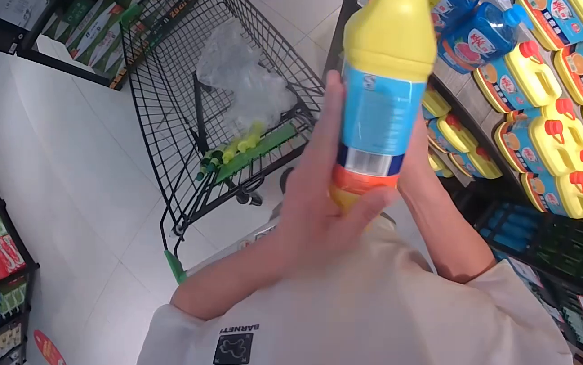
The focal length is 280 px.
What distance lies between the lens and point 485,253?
0.296 metres

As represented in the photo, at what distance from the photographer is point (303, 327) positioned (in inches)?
8.32

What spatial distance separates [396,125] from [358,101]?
32 millimetres

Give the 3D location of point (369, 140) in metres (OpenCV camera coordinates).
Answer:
(0.058, -0.031, 0.199)

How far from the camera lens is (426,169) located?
10.87 inches

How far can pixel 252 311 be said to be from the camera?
0.806 ft

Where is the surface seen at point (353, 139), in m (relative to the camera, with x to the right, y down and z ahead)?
(0.046, -0.033, 0.204)

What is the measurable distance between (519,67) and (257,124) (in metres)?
0.784

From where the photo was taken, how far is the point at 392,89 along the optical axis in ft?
0.566

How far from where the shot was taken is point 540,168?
44.8 cm

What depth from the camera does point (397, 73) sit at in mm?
169

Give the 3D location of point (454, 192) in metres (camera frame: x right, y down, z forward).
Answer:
(0.754, 0.047, 1.121)

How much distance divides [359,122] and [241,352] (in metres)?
0.209

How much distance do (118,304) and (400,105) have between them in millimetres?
2341

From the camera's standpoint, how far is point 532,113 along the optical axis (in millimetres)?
442

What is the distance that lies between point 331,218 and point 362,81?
111mm

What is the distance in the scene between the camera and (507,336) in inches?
6.21
